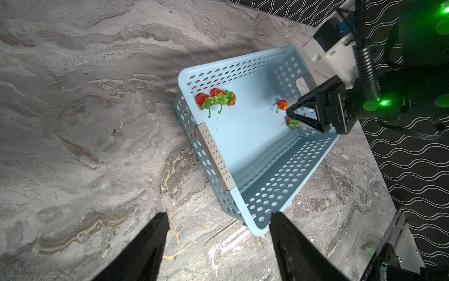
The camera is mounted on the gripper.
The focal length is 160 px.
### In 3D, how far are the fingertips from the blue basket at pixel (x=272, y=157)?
10.5 in

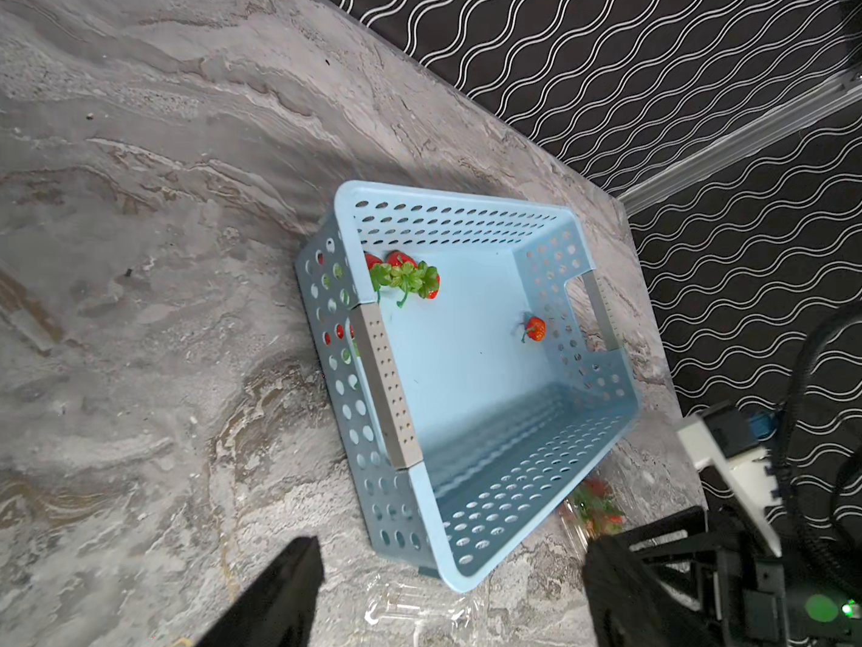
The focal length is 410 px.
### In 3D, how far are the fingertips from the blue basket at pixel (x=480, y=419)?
10.6 in

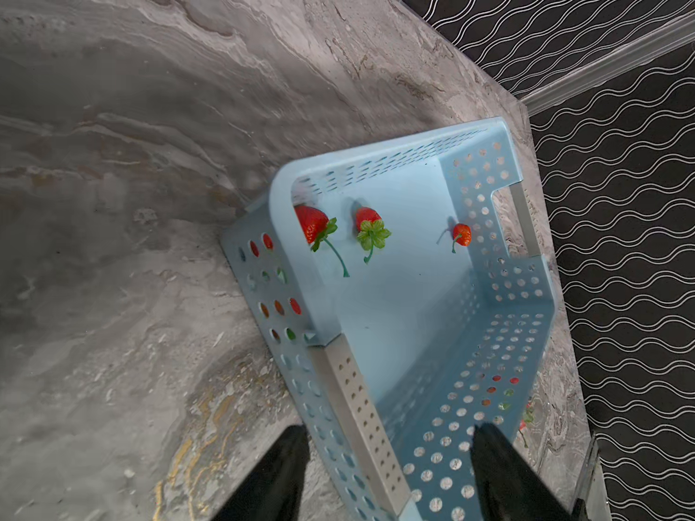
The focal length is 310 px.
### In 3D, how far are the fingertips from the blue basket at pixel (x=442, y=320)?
9.5 in

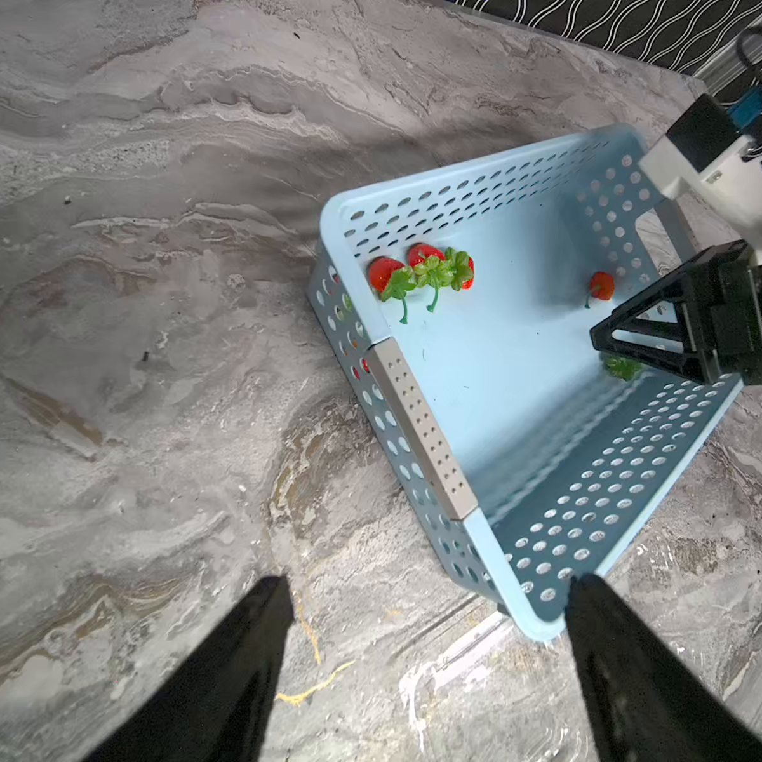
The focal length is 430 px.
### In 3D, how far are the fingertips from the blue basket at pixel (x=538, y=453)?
9.3 in

